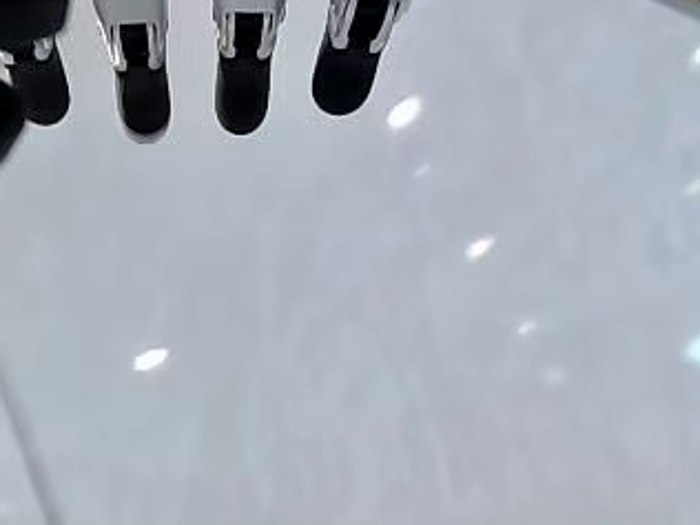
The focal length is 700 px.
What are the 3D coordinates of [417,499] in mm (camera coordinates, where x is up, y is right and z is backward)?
(-156, 42, -477)

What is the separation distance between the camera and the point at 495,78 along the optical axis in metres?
0.632

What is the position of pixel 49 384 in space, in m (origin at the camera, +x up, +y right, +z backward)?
(-0.100, -0.243, -0.533)

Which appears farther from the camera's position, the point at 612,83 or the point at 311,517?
the point at 612,83

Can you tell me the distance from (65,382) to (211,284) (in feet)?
0.474

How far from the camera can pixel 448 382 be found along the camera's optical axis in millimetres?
511

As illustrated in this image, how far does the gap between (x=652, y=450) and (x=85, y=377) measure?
0.396 meters

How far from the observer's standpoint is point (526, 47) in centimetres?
64.1

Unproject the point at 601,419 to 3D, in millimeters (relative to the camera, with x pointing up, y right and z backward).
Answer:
(-102, 156, -498)

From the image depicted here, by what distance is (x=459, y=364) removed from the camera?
0.517 m

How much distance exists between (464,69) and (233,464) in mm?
384

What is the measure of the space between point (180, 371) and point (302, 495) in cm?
13.0

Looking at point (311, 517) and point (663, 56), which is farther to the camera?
point (663, 56)

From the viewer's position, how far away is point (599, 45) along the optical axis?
630 millimetres

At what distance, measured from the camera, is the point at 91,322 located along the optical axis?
55.5 cm

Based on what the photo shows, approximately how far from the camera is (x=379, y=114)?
62.8 centimetres

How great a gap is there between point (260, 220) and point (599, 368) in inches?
10.44

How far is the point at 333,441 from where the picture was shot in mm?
492

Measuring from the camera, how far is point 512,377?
51.2 cm

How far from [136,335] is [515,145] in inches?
13.19
